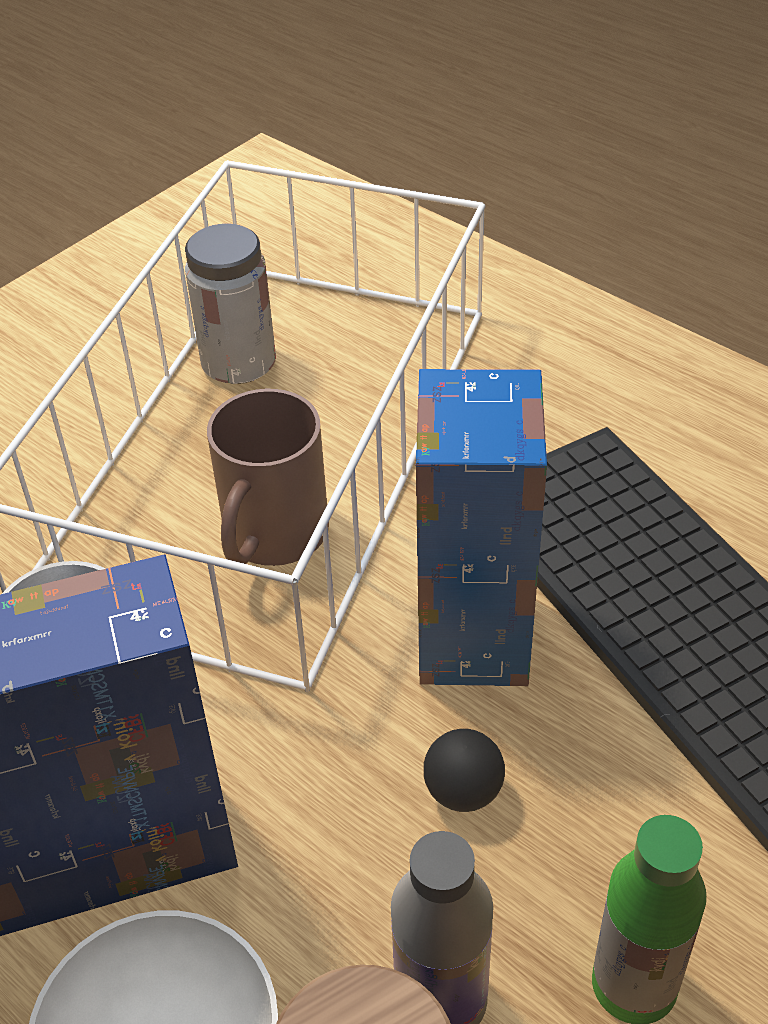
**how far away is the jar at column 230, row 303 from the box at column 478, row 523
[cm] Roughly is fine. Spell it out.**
Thirty-five centimetres

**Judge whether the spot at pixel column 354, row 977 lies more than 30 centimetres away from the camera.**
Yes

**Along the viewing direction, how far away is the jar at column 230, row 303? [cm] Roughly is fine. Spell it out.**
One hundred one centimetres

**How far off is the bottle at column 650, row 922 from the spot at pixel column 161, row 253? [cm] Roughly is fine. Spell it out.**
Sixty-two centimetres

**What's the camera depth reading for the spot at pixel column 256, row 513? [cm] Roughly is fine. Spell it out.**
Ninety centimetres

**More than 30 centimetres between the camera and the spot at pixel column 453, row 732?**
Yes

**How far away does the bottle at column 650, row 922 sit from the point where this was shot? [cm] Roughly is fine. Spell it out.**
Sixty-three centimetres

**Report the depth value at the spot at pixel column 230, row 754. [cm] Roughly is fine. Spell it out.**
Eighty-three centimetres

